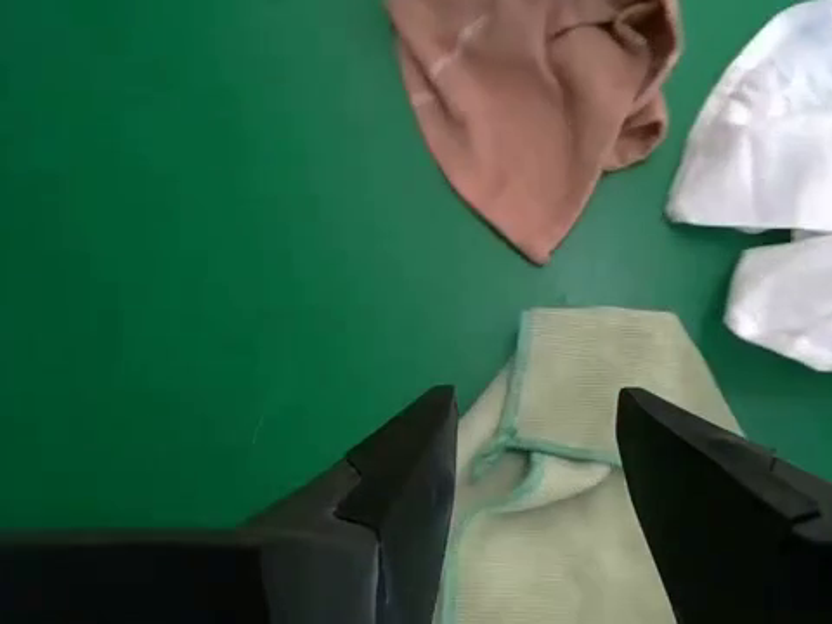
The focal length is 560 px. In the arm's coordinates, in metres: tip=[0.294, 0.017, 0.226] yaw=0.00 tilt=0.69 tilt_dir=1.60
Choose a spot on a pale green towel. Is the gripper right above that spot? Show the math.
Pale green towel: at (572, 468)
Going straight down, the gripper lands at: (521, 470)
Offset right in the image ≈ 0.024 m
Offset up in the image ≈ 0.000 m
Image right, in the arm's axes = (cos(yaw), sin(yaw)) = (cos(0.00), sin(0.00)) = (1.000, 0.000)
Image up, in the arm's axes = (-sin(yaw), cos(yaw)) = (0.000, 1.000)
Move = offset right × image right + offset up × image up = 0.024 × (1.000, 0.000) + 0.000 × (0.000, 1.000) = (0.024, 0.000) m
Goal = tip + move = (0.294, 0.017) + (0.024, 0.000) = (0.318, 0.017) m
Length of the move = √(0.024² + 0.000²) = 0.024 m
Lined up (within 0.02 m)? 0.024 ≥ 0.02, so no
